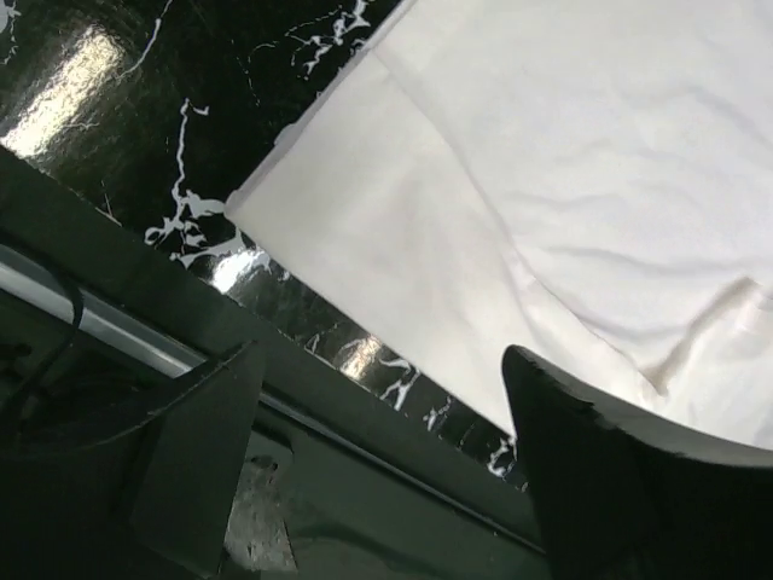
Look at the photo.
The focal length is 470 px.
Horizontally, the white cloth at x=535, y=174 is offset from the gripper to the right.
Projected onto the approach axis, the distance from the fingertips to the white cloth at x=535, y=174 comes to 16 cm.
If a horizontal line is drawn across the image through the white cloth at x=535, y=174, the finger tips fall below it.
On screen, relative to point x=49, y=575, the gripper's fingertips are higher.
